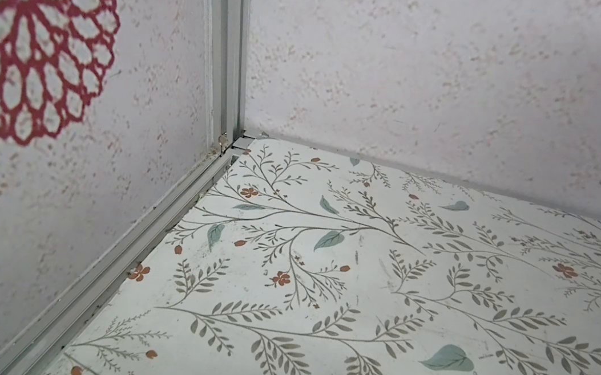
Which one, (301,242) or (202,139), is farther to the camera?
(202,139)

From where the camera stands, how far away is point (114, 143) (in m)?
0.327

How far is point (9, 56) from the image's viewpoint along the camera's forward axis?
225 millimetres

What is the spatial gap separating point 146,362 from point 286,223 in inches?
6.49

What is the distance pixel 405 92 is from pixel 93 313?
1.189 ft

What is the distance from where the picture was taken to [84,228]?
0.306 meters

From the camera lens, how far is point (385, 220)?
357 millimetres

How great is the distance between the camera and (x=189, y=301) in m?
0.260

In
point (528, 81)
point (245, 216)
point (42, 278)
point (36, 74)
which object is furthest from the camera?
point (528, 81)

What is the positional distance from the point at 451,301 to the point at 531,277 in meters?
0.074

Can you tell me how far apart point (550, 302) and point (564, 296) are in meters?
0.015

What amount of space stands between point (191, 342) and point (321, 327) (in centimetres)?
8.8

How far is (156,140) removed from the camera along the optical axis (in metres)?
0.384

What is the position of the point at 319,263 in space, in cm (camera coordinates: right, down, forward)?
(1.2, 5.7, 30.7)

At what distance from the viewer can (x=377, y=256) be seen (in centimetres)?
31.9

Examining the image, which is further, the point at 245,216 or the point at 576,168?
the point at 576,168

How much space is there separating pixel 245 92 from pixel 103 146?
221mm

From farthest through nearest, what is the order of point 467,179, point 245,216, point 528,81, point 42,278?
point 467,179 > point 528,81 > point 245,216 > point 42,278

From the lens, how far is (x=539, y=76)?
40.1cm

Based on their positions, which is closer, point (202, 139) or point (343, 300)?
point (343, 300)

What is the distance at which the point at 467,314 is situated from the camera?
28.2 centimetres

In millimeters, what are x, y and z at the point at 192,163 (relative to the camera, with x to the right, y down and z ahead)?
(-133, -26, 453)

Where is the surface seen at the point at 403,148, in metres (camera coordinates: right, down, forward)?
(0.110, -0.038, 0.467)
